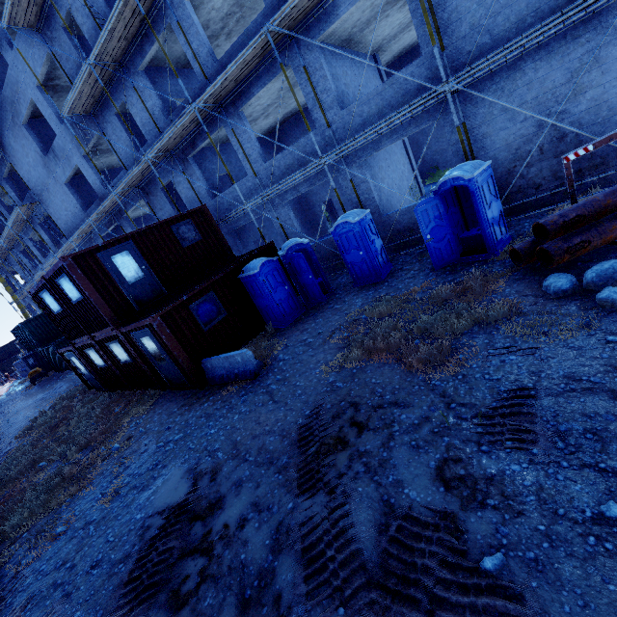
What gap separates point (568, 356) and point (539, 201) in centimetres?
754

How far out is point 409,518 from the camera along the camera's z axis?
3.51 meters

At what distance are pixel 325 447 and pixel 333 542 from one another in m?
1.43

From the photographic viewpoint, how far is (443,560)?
9.80ft

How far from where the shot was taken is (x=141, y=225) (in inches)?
1001

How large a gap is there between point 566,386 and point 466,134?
8.47 metres

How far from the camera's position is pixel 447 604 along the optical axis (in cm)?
272

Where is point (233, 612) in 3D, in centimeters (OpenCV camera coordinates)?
(-87, 353, 358)

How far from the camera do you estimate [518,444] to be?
11.9ft

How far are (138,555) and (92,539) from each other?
5.25 ft

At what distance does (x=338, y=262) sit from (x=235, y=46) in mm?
9098

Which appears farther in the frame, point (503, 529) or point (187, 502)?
point (187, 502)

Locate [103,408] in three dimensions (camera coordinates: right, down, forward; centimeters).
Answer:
(-745, 363, 1122)

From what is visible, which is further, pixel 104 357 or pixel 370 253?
pixel 104 357

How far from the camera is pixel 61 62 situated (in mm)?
15867

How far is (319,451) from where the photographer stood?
4.92m

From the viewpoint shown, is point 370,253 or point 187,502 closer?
point 187,502

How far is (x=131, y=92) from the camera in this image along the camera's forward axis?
14.8 meters

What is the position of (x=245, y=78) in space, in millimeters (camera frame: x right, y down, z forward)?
(-2391, -8705, 11680)

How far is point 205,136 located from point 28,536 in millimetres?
14845

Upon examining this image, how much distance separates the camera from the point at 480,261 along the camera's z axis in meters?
8.23

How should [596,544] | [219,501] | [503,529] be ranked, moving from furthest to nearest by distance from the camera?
[219,501] → [503,529] → [596,544]

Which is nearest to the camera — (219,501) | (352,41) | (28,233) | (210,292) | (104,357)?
(219,501)
